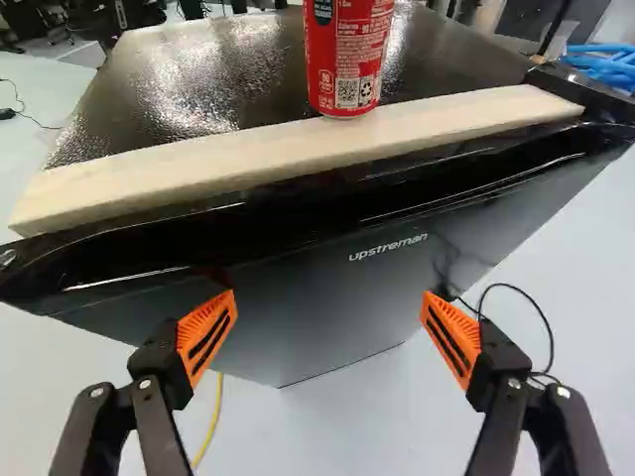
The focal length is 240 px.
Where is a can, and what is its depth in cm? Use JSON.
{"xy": [348, 55], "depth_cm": 14.9}
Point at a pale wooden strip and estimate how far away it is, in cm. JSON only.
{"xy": [238, 155], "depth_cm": 16.4}
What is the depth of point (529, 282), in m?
0.995
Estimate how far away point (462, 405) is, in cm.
75.4
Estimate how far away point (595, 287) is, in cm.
97.9
